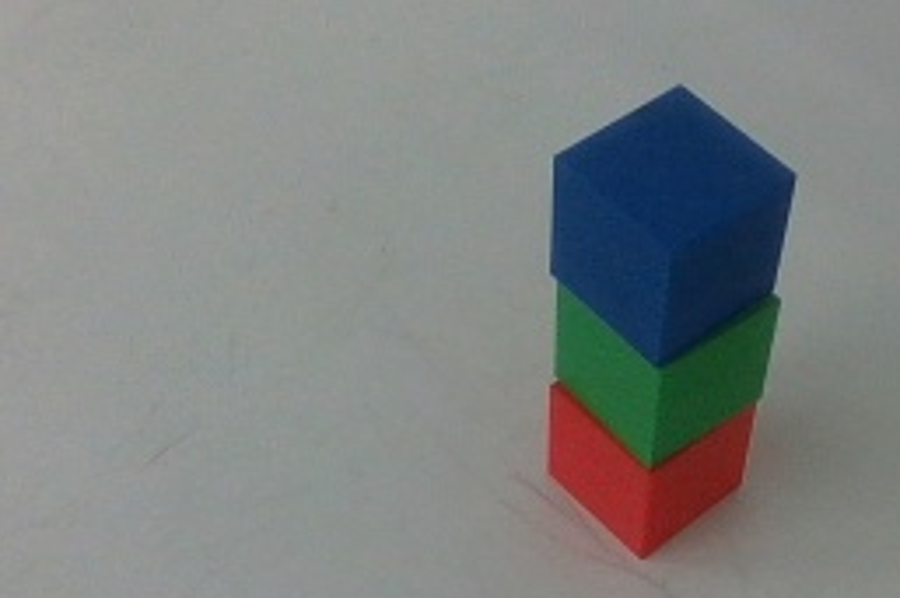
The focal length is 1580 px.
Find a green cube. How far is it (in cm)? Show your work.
Position in the image: (653, 403)
Edges: (559, 374), (762, 381)
Size in pixels = sqrt((762 - 559)**2 + (381 - 374)**2) = 203 px
Real size ~ 6.5 cm
Distance from the camera = focal length * real size / size in pixels = 1580 * 6.5 / 203 = 50.6 cm
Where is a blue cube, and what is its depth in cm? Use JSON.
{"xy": [670, 225], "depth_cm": 42.0}
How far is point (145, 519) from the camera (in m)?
0.55
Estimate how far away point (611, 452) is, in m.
0.52
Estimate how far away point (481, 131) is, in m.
0.66
